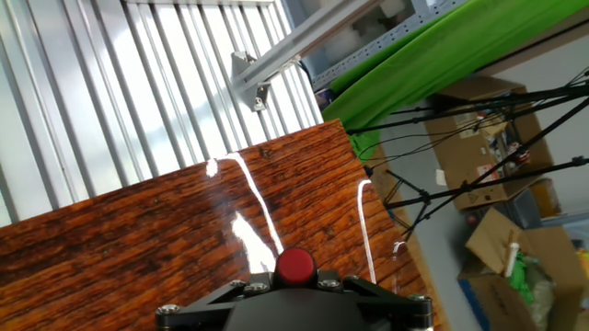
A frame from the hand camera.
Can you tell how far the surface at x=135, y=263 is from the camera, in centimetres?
Maybe 49.9 centimetres.
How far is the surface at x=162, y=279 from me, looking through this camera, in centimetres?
Estimated at 51.5 centimetres.
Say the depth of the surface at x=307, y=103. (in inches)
The surface at x=307, y=103 sits about 29.7 inches away.
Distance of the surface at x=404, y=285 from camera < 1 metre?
Yes.
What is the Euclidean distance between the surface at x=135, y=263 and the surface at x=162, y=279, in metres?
Best guess: 0.039 metres.
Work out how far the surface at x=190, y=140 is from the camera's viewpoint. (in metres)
That's 0.588 metres.
